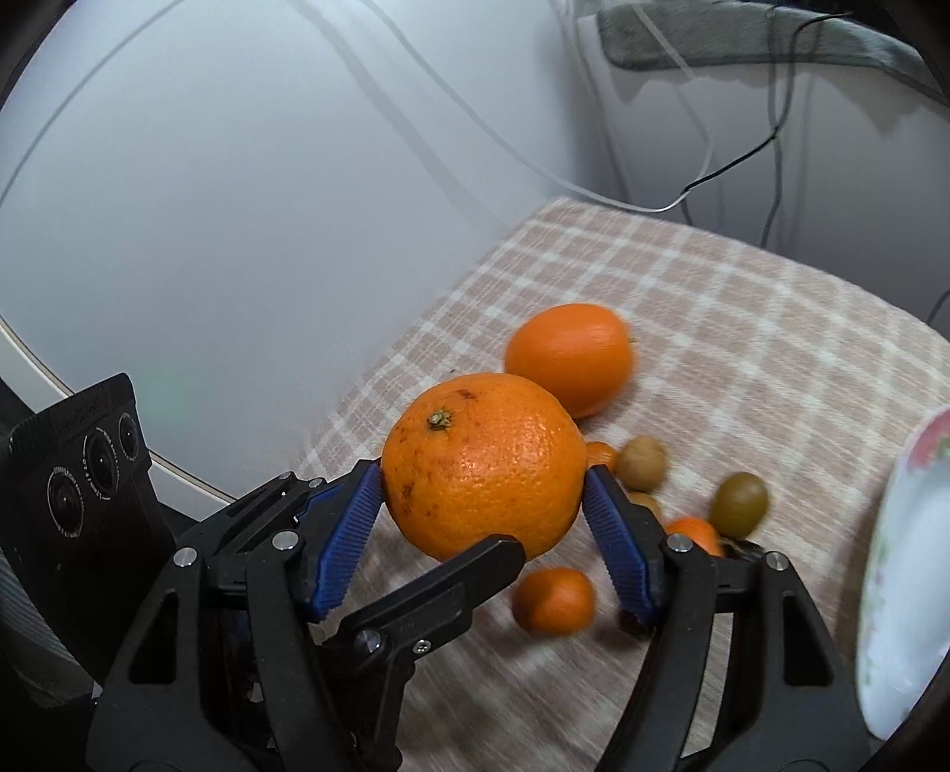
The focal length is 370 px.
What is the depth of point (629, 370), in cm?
17.0
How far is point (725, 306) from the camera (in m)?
0.182
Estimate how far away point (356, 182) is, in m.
0.247
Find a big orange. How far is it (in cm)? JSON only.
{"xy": [486, 454], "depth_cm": 10.4}
